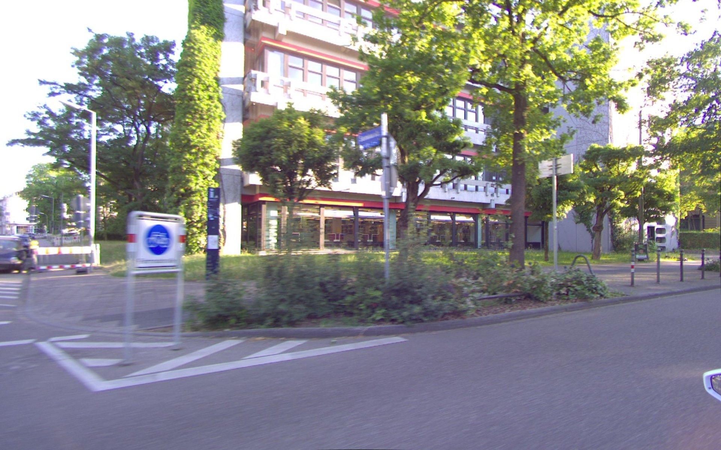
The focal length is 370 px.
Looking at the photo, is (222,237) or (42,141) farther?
(42,141)

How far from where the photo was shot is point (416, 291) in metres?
6.14

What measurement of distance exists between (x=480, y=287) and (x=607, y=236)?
25.1 meters

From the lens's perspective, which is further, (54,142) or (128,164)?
(128,164)

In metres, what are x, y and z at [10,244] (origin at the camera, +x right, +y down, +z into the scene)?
(-15.91, 0.72, 16.68)

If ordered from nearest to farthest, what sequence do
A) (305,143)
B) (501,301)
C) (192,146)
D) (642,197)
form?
(501,301) → (305,143) → (192,146) → (642,197)

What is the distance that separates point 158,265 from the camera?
4.72 m

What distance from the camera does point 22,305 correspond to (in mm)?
8110

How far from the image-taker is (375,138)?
270 inches

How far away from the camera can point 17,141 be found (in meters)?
25.3

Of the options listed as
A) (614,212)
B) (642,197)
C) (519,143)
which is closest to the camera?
(519,143)

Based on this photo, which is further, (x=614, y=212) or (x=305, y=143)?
(x=614, y=212)

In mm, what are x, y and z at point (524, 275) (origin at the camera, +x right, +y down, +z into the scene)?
(3344, 951, 7699)

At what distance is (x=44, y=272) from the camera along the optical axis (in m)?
14.0

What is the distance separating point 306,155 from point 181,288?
16.8ft

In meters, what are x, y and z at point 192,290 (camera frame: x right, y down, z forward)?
(-4.27, 1.50, 9.25)

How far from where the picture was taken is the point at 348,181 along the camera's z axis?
22.3 metres

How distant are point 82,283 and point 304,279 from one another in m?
8.54

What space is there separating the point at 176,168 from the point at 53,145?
14.2 meters

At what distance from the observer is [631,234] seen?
27.3m

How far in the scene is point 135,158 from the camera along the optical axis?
32.2 meters

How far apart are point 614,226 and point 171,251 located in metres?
31.8

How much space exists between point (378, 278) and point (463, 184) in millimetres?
23225
